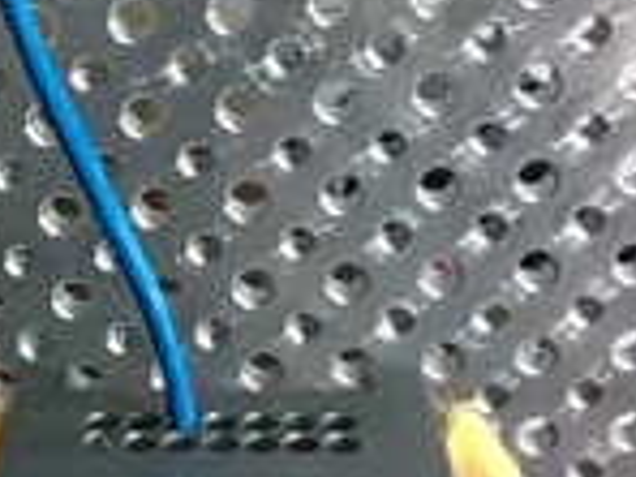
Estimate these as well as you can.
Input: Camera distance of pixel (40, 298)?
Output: About 0.280 m.
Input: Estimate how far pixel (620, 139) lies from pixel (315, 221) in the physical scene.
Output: About 0.064 m.
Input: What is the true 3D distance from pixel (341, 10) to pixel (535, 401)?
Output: About 0.098 m.
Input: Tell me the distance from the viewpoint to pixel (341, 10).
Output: About 0.260 m.
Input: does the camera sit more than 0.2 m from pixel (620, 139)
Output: Yes.
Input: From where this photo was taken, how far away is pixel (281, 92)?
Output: About 0.265 m.
